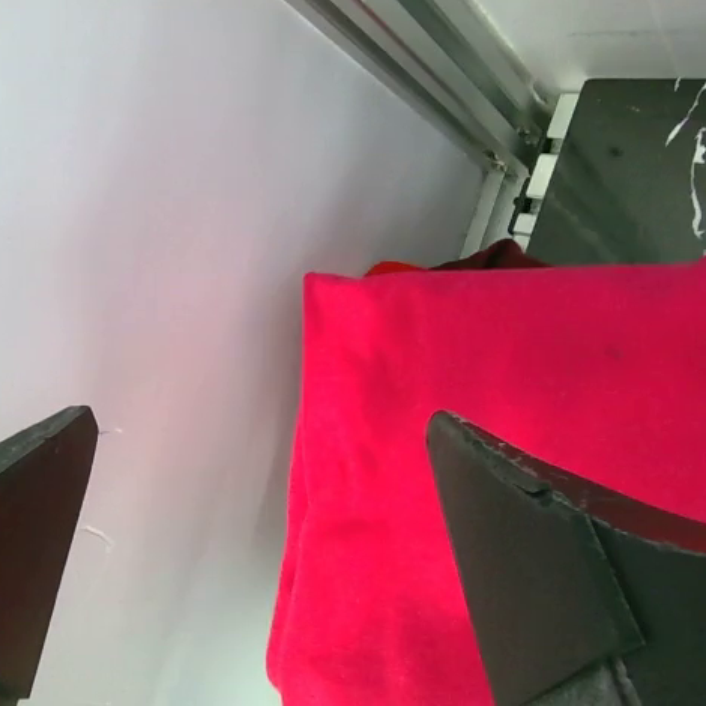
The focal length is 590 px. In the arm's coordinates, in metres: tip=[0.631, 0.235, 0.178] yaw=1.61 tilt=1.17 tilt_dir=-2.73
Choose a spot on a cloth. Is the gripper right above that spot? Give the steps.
Cloth: at (607, 368)
Where the gripper would land: (412, 435)
Error right in the picture ≈ 0.062 m
Error up in the picture ≈ 0.021 m
Picture right, in the arm's axes = (cos(yaw), sin(yaw)) = (cos(1.61), sin(1.61)) = (-0.039, 0.999)
Picture up, in the arm's axes = (-sin(yaw), cos(yaw)) = (-0.999, -0.039)
Move = error right × picture right + error up × picture up = 0.062 × (-0.039, 0.999) + 0.021 × (-0.999, -0.039) = (-0.023, 0.061) m
New position = tip + move = (0.631, 0.235) + (-0.023, 0.061) = (0.608, 0.296) m
Length of the move = √((-0.023)² + 0.061²) = 0.065 m
Lined up (within 0.02 m)? 0.065 ≥ 0.02, so no
